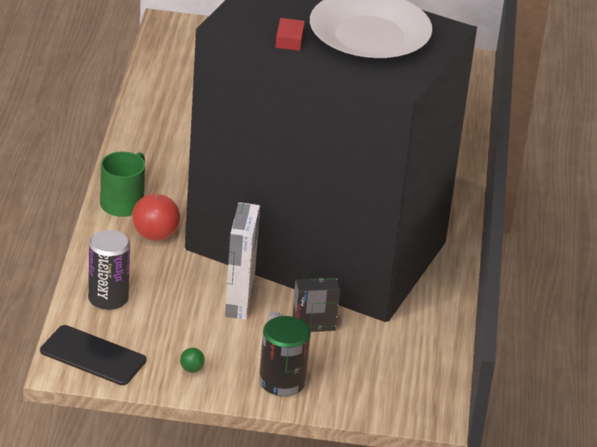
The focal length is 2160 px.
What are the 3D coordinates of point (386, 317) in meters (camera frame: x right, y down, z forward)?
(0.144, 0.155, 3.534)

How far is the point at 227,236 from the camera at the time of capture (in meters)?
3.593

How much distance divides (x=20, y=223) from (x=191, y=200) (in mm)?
1498

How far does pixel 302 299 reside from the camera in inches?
136.23

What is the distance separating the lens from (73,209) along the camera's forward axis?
16.609 feet

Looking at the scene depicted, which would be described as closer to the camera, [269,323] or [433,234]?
[269,323]

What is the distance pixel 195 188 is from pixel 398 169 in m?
0.389

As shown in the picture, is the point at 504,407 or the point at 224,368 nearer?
the point at 224,368

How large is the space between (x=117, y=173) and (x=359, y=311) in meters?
0.512

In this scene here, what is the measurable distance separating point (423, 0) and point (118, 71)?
1.538m

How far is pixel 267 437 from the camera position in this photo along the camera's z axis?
14.755 feet

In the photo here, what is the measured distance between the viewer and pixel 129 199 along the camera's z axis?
3.692 meters

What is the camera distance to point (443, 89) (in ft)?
11.117

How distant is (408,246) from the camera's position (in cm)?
350.4

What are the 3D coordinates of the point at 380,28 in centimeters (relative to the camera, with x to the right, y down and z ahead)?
(13.1, -30.9, 342.0)

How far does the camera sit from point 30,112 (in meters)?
5.360

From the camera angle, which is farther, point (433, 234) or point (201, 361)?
point (433, 234)
